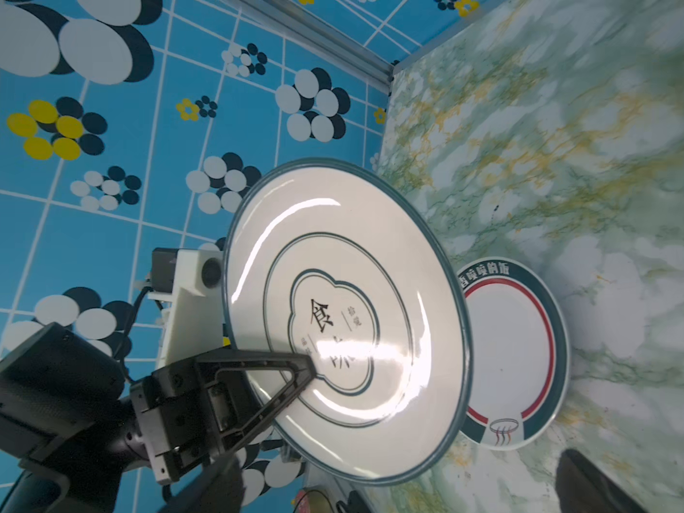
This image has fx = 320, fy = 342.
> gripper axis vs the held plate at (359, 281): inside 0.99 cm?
Nope
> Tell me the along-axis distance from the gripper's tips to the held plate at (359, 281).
Around 10 cm
